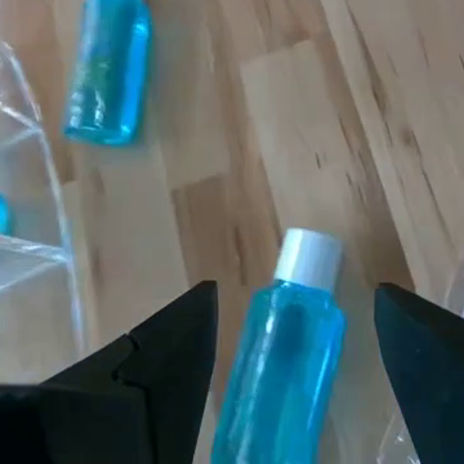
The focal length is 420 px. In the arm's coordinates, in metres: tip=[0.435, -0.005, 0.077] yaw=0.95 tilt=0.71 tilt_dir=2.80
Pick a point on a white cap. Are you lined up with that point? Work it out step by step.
White cap: pixel (309, 259)
Going straight down, the gripper lands at: (314, 327)
Offset right in the picture ~ 0.000 m
Offset up in the picture ~ 0.024 m
Picture right, in the arm's axes = (cos(yaw), sin(yaw)) = (cos(0.95), sin(0.95)) = (0.582, 0.813)
Picture up, in the arm's axes = (-sin(yaw), cos(yaw)) = (-0.813, 0.582)
Move = offset right * picture right + offset up * picture up = 0.000 * (0.582, 0.813) + 0.024 * (-0.813, 0.582) = (-0.020, 0.014) m
Target = tip + move = (0.435, -0.005) + (-0.020, 0.014) = (0.415, 0.009) m
Length of the move = sqrt((-0.020)**2 + 0.014**2) = 0.024 m
Lined up (within 0.02 m)? 0.024 >= 0.02, so no
